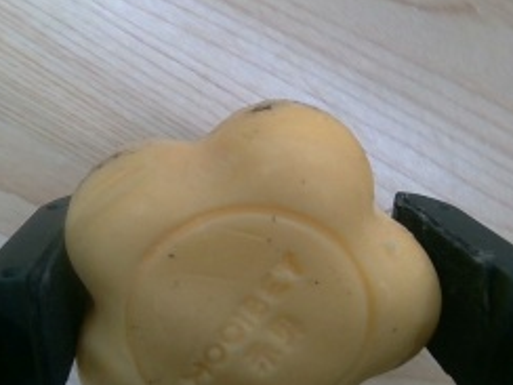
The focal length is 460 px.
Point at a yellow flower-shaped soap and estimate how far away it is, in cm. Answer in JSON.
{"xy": [263, 285], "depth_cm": 6.4}
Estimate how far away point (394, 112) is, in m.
0.127
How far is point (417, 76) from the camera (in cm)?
12.6
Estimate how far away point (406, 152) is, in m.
0.128
